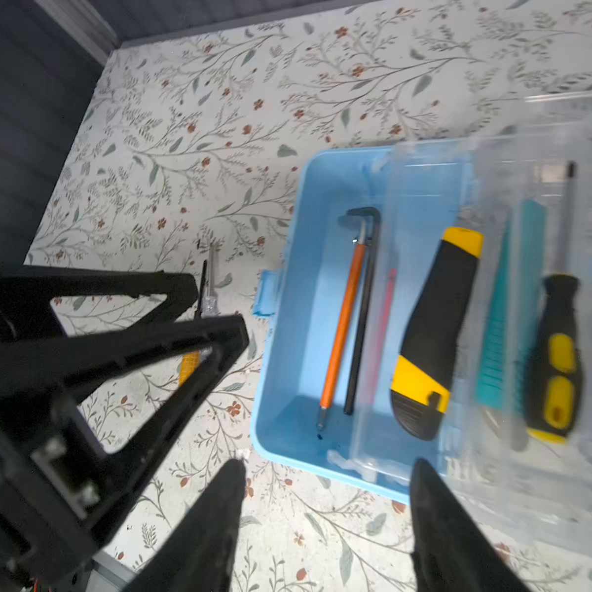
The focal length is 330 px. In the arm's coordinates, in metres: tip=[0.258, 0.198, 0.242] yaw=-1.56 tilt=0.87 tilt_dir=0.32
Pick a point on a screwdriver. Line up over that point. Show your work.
Screwdriver: at (552, 368)
Spot straight below the gripper: (411, 435)
Offset right in the image ~ 0.086 m
Offset up in the image ~ 0.036 m
Image right, in the arm's axes = (cos(yaw), sin(yaw)) = (cos(-1.56), sin(-1.56)) = (0.011, -1.000)
Image up, in the arm's axes = (-sin(yaw), cos(yaw)) = (1.000, 0.011)
Move = offset right * image right + offset up * image up = 0.086 * (0.011, -1.000) + 0.036 * (1.000, 0.011) = (0.037, -0.086) m
Goal = tip + move = (0.258, 0.198) + (0.037, -0.086) = (0.295, 0.112) m
Length of the move = sqrt(0.037**2 + (-0.086)**2) = 0.094 m
Lined up before the move (within 0.02 m)? 0.094 >= 0.02, so no
